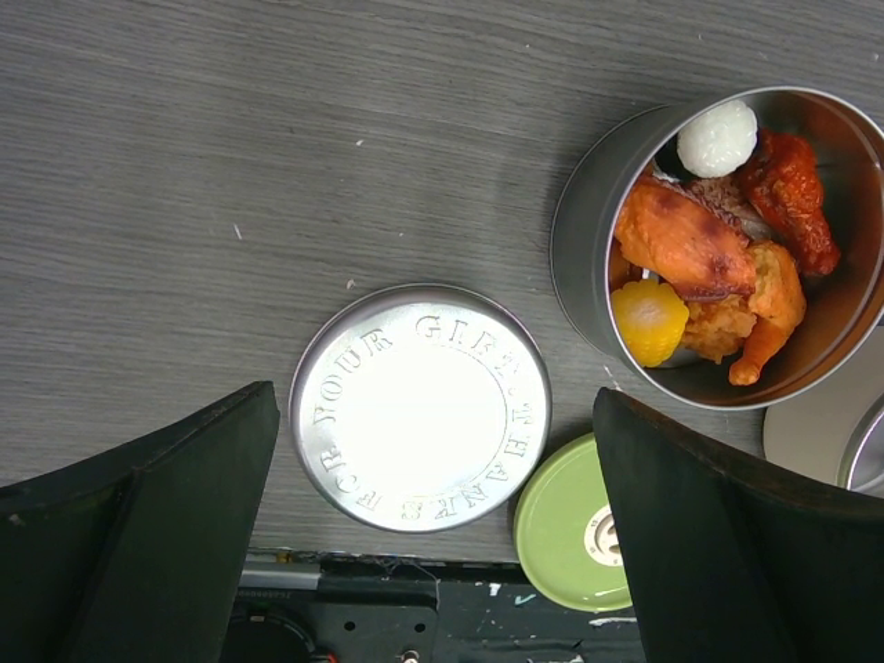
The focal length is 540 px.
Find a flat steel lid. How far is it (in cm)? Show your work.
Position in the image: (421, 408)
Edge pixels: (289, 408), (550, 408)
Size in the image = 550 - 289 = 261 px
Real size ≈ 13.1 cm
Distance = focal length * real size / size in the image = 540 * 13.1 / 261 = 27.1 cm
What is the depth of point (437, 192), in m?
0.25
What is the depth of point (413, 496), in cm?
27.9
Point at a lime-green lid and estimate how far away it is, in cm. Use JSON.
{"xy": [587, 525], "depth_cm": 30.4}
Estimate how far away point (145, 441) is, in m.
0.10
